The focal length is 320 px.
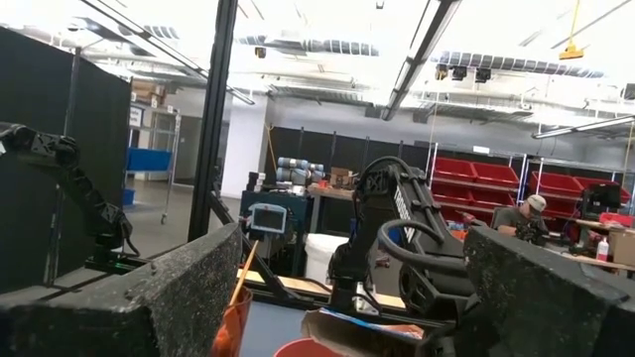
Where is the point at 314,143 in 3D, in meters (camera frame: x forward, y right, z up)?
(4.469, -0.062, 0.513)

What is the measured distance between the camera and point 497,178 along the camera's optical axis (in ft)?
12.154

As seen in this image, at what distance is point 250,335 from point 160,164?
12.816ft

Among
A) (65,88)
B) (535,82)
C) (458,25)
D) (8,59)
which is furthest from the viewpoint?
(535,82)

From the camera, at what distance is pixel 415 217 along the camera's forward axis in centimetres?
37.4

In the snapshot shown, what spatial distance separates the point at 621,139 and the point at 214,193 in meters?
5.701

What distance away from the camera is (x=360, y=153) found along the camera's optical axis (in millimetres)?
4383

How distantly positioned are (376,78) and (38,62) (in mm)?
3668

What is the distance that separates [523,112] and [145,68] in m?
5.365

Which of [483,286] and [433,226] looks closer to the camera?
[483,286]

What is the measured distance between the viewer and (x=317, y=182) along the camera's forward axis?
3.031 meters

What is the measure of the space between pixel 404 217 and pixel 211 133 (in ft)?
1.711

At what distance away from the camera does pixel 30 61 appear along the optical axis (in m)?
2.047

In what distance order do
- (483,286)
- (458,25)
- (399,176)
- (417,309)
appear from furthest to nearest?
1. (458,25)
2. (399,176)
3. (417,309)
4. (483,286)

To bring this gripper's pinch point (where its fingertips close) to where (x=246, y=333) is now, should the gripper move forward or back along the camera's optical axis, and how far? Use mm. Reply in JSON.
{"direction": "forward", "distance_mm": 485}

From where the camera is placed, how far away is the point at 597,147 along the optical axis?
172.41 inches

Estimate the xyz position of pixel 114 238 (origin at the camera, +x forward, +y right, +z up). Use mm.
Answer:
(790, -509, -146)

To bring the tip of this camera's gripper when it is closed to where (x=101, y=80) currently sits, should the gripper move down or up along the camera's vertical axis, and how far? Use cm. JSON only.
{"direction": "up", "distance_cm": 85.8}

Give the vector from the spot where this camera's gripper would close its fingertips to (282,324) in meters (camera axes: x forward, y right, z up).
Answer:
(0.540, -0.084, -0.277)

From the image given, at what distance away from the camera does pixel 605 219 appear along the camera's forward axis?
316.8 centimetres

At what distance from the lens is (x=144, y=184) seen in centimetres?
457.9

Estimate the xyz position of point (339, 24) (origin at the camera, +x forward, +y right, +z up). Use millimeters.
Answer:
(3707, 249, 1817)

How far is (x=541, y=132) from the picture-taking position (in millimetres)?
4475

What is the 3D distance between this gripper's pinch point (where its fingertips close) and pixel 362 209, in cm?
41.7

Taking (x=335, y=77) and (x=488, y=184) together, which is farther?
(x=335, y=77)

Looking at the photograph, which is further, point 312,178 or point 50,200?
point 312,178

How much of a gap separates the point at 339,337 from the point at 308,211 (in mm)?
2428
